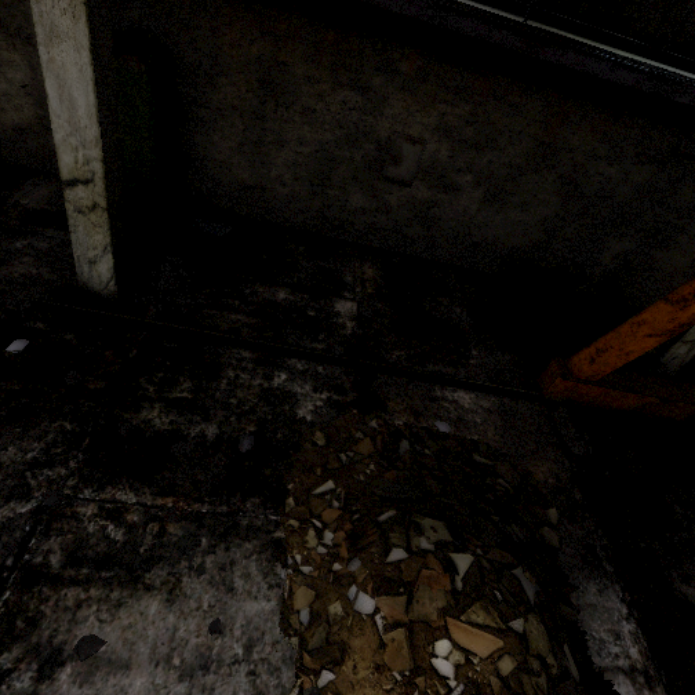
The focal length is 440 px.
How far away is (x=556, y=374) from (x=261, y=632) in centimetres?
466

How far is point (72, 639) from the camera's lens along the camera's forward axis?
330cm

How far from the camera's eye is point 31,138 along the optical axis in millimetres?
7202

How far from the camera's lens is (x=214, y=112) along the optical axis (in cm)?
690

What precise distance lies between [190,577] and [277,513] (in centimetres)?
90

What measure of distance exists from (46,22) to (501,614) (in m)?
6.20

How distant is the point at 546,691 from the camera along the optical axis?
339 centimetres

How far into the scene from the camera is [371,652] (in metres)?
3.42

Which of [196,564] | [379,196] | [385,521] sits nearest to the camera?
[196,564]

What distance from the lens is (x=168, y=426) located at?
4.69m

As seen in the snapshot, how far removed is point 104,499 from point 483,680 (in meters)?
3.39

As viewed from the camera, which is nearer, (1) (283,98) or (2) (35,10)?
(2) (35,10)

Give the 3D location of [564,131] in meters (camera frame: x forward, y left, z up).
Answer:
(7.07, -3.56, 3.56)

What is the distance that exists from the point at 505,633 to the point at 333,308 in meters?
4.60

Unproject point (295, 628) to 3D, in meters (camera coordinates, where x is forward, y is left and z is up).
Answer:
(3.69, 0.42, -2.25)

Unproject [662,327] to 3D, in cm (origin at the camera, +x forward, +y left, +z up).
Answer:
(502, -359, 25)

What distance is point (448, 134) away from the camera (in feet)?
23.3

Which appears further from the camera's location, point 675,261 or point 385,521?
point 675,261

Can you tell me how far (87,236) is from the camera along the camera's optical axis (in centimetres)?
512

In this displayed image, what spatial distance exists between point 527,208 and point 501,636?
6.93m

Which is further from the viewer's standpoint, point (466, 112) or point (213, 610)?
point (466, 112)

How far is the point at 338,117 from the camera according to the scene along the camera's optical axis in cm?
694

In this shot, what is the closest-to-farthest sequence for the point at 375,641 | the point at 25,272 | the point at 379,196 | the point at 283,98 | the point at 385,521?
the point at 375,641 < the point at 385,521 < the point at 25,272 < the point at 283,98 < the point at 379,196
